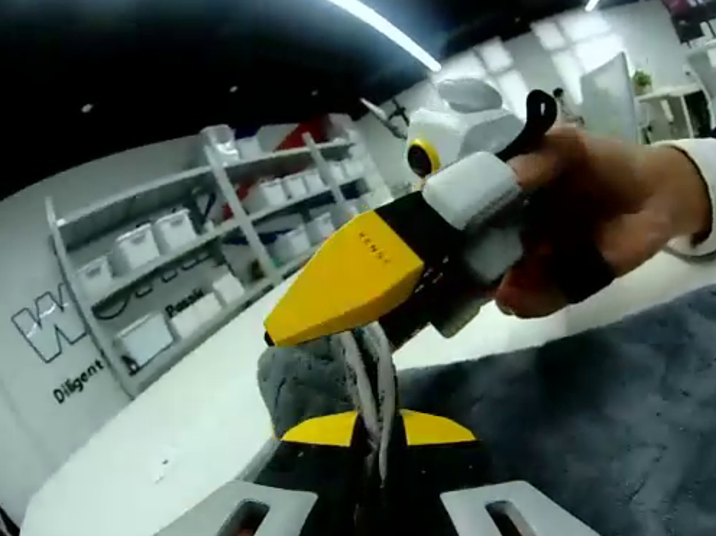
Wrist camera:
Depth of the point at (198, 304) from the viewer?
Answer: 2.26 m
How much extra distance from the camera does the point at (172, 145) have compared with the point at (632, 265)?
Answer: 2.67 m
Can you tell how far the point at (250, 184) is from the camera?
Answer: 3.63 m
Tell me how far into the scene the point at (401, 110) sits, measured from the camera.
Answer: 2.04 m
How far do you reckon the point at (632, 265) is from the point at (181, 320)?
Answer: 2.53 m
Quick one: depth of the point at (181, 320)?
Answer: 2.09 m
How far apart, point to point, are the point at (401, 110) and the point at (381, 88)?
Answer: 4.06 m
